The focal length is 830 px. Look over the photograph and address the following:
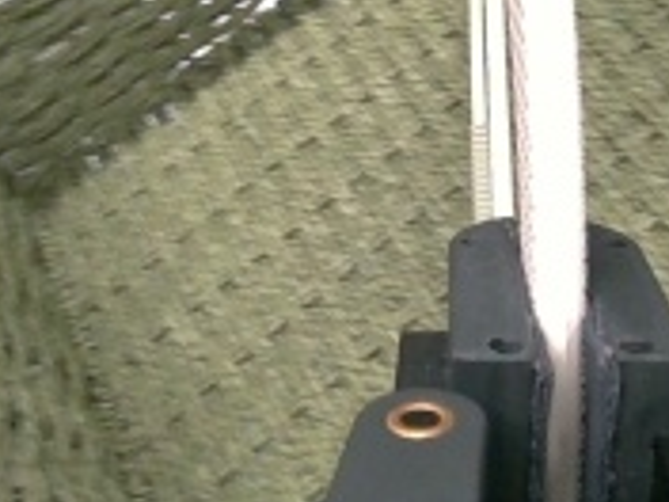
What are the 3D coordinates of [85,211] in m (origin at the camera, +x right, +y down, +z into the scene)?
(-0.087, -0.014, 0.308)

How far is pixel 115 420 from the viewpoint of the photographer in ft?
0.85

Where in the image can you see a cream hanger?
(541,108)

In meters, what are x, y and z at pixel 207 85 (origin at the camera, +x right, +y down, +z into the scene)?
(-0.045, -0.060, 0.311)

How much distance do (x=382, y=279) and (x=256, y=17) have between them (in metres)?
0.13

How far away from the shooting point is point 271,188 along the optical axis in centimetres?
27.6

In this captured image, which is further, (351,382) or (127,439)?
(127,439)

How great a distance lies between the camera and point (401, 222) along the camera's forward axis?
0.818ft

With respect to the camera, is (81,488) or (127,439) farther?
(127,439)

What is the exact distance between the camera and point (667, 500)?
72mm

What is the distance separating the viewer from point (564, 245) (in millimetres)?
85

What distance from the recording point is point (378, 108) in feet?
0.90

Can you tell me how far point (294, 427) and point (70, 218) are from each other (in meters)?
0.13

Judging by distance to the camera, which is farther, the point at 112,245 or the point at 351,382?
the point at 112,245

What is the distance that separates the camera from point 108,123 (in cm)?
31.1

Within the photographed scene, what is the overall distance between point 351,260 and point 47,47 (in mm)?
123

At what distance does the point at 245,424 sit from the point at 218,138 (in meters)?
0.10

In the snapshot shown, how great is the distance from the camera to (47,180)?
315 millimetres
